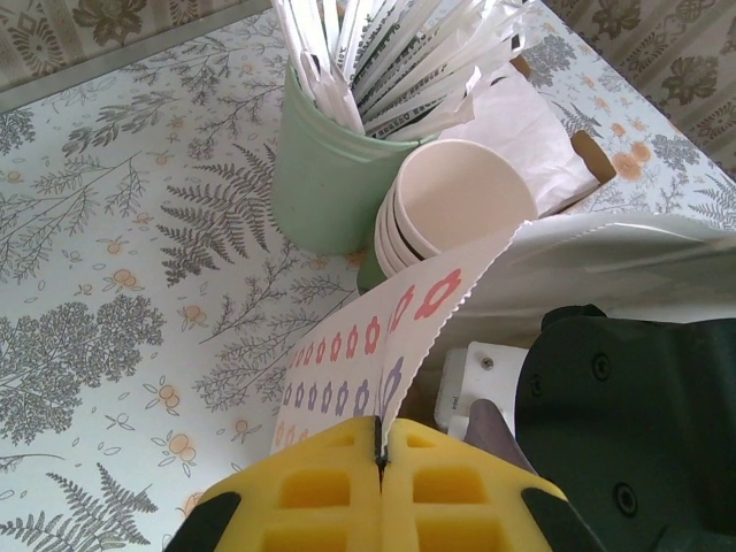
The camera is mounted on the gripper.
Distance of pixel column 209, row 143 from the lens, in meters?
approximately 0.404m
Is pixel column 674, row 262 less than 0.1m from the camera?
no
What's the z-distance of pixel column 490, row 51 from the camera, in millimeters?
approximately 248mm
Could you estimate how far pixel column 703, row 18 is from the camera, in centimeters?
approximately 57.3cm
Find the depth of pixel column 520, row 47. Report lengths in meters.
approximately 0.243m
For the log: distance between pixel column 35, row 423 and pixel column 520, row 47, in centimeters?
approximately 37.9cm
